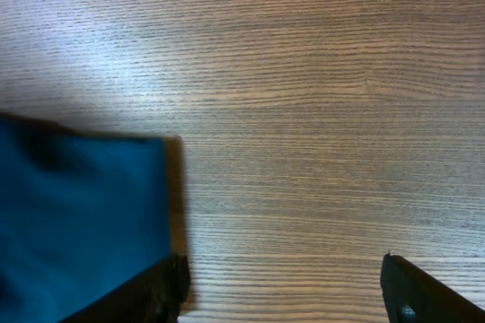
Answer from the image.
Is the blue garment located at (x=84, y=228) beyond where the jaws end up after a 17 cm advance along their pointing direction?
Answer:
No.
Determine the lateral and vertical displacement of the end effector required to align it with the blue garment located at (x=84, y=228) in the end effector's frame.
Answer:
Left by 0.163 m; down by 0.076 m.
